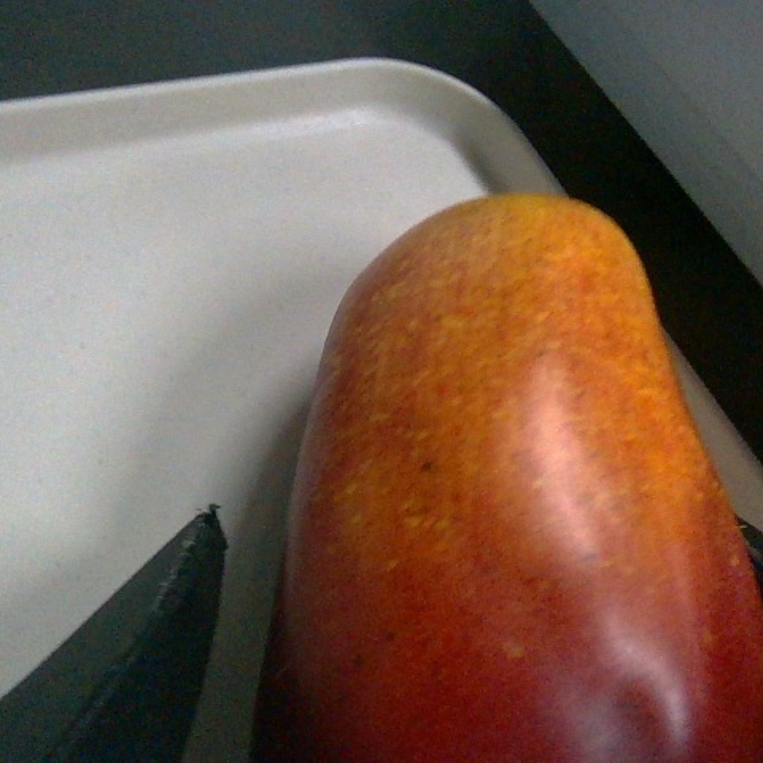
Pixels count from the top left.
* **tool-frame move to the dark red mango seen at (525, 525):** Right: 0.2 inches, up: 1.1 inches, back: 1.1 inches.
